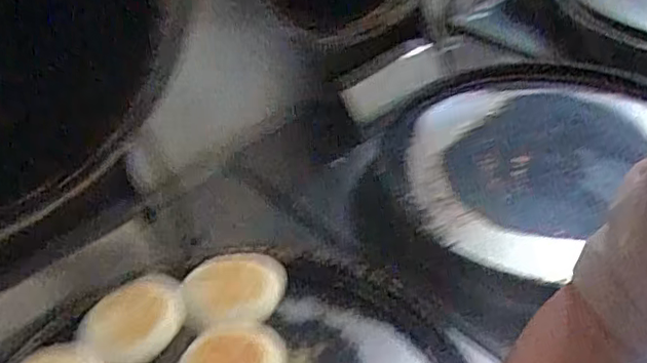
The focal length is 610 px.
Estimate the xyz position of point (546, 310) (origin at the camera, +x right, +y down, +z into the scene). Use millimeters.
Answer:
(156, 90, 425)

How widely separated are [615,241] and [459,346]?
1.258ft

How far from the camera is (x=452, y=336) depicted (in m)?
0.749

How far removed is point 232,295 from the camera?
0.786 meters

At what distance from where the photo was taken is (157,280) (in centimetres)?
81.7

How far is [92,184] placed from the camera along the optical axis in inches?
32.99

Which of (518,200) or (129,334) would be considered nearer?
(129,334)

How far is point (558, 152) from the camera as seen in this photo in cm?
98.4

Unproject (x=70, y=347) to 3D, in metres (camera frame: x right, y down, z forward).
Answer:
(-0.308, 0.202, 0.766)

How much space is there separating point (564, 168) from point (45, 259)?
2.593 feet

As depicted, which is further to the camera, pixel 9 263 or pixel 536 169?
pixel 536 169

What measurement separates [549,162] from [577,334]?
2.084 feet

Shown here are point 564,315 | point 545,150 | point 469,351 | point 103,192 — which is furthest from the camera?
point 545,150

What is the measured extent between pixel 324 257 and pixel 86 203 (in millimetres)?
339

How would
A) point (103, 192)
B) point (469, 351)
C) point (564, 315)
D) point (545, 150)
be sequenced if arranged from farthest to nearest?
point (545, 150), point (103, 192), point (469, 351), point (564, 315)

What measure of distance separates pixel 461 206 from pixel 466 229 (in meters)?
0.035

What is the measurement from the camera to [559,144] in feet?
3.209

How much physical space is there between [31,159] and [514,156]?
0.680 m

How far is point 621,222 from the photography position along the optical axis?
388 mm

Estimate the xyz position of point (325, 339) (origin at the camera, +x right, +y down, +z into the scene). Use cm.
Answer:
(0.2, 18.8, 73.4)

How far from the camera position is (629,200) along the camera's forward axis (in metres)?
0.382

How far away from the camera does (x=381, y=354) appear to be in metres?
0.720

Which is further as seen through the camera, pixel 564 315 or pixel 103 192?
pixel 103 192
